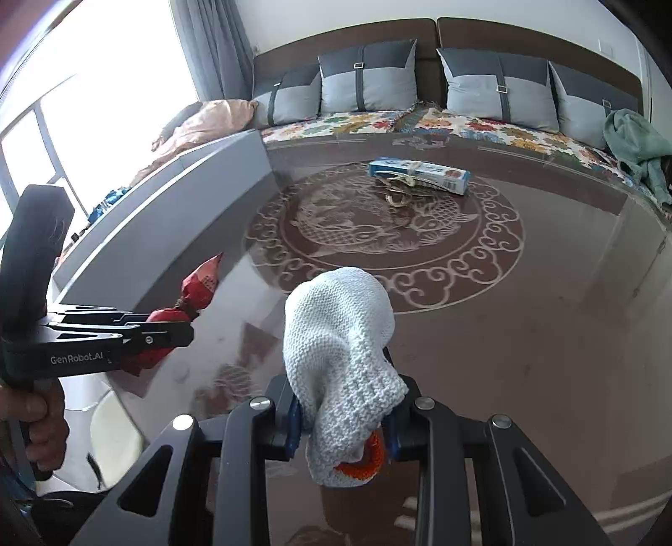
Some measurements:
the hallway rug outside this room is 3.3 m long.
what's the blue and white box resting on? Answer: it's resting on the shiny brown table, over the round decorative pattern.
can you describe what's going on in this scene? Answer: a gripper in the foreground is holding a white knitted item with an orange edge over a shiny brown table with a round ornate pattern. on the left, a hand holds another gripper with a red wrapped item at its jaws. behind the table there's a brown seat back with grey cushions and floral fabric, plus a bright window and a grey curtain.
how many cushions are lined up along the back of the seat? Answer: there are four cushions along the back.
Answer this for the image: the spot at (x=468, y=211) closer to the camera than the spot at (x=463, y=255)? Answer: Nope
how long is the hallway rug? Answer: 3.3 m long
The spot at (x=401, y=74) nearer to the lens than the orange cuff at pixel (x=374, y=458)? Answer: Nope
